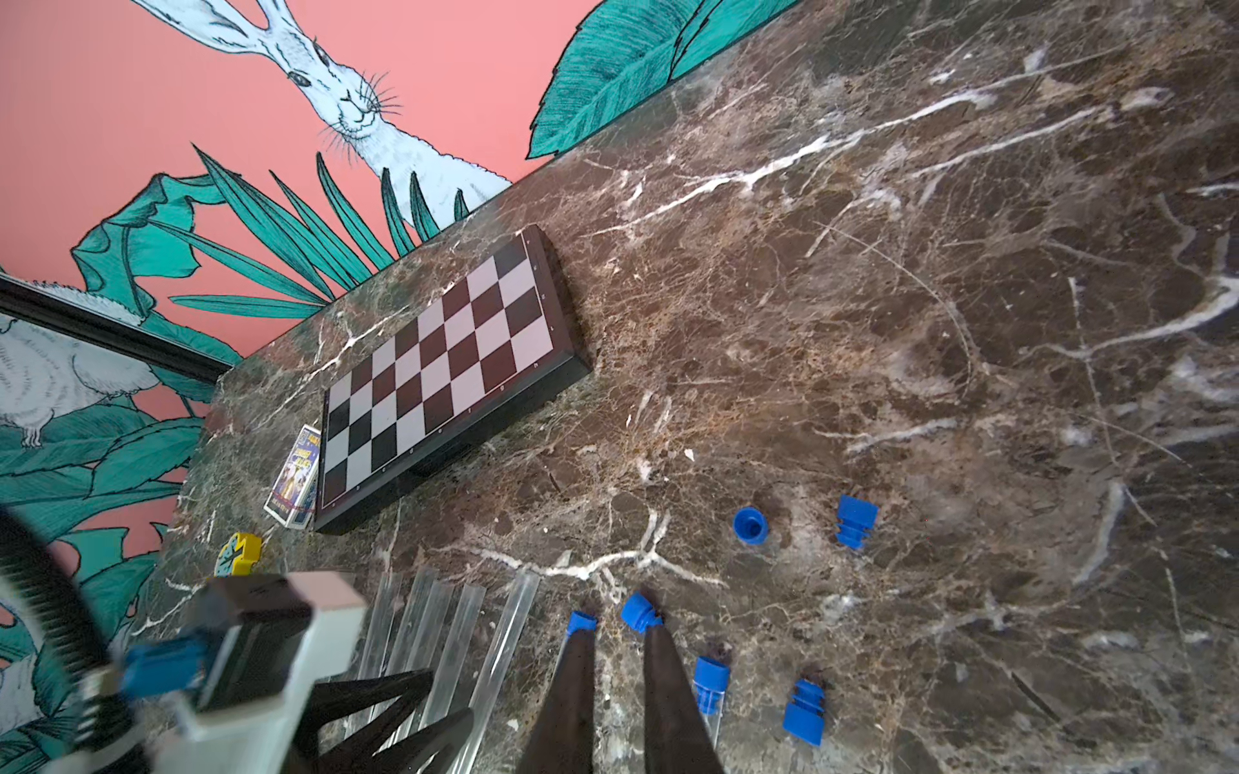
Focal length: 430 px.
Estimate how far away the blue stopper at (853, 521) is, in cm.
18.8
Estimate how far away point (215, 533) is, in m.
0.52
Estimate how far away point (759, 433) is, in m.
0.25
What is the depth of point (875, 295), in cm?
24.4
